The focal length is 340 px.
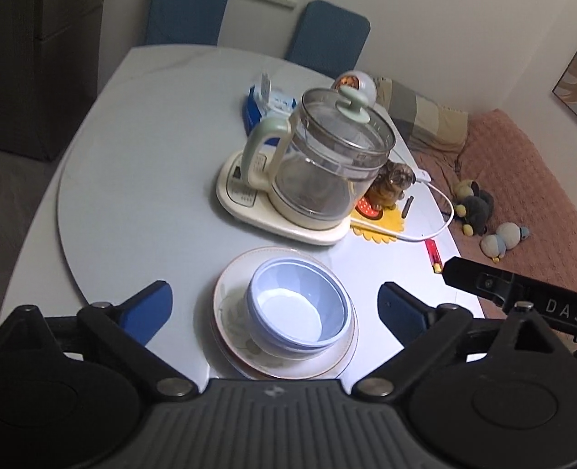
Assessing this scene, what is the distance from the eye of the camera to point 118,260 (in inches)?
17.10

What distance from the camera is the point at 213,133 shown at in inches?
26.77

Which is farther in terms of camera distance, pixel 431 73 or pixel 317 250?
pixel 431 73

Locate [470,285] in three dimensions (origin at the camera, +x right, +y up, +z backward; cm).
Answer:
(11.3, -3.3, -19.1)

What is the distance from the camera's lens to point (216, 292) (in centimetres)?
40.2

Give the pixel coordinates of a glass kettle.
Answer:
[322, 157]

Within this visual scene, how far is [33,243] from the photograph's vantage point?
1.340ft

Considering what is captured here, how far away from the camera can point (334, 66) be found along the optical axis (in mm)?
1632

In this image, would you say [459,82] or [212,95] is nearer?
[212,95]

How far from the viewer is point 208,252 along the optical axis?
49.7 cm

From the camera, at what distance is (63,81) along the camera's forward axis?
1209 millimetres

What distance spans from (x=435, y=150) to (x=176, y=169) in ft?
5.589

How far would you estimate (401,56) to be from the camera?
1656mm

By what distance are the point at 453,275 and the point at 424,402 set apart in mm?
165

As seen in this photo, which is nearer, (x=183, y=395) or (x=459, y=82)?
(x=183, y=395)

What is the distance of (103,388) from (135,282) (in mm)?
406

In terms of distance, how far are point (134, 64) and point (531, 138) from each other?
6.927ft

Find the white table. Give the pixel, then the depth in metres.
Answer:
(139, 175), 0.540 metres

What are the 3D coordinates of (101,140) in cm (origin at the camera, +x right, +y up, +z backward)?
(-35.2, 17.2, -55.8)
